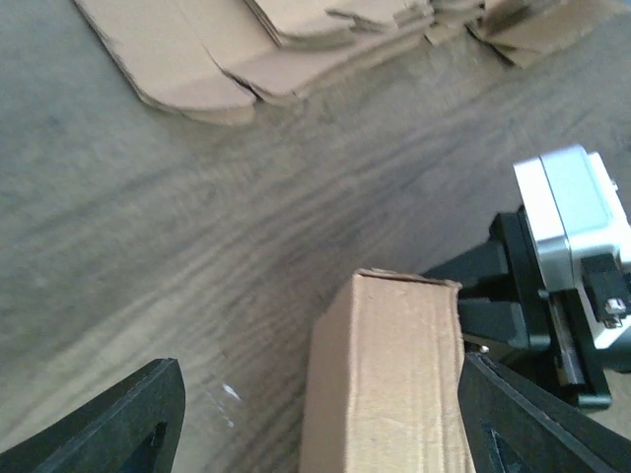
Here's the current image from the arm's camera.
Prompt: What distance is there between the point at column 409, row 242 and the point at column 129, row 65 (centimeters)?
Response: roughly 23.1 centimeters

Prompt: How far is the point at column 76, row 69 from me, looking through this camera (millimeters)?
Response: Maybe 257 millimeters.

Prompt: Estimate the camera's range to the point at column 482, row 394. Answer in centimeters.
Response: 8.2 centimeters from the camera.

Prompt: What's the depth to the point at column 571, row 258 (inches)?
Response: Depth: 5.2 inches.

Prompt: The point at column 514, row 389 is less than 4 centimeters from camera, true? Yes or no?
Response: No.

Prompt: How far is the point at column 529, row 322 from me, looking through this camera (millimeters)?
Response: That's 168 millimeters.

